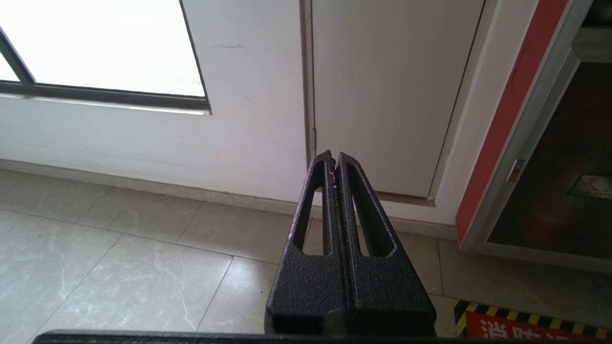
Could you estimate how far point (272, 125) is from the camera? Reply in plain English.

It's 1.25 meters away.

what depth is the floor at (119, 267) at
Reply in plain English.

Approximately 1.36 meters.

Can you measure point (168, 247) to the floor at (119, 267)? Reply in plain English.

Just about 0.21 meters.

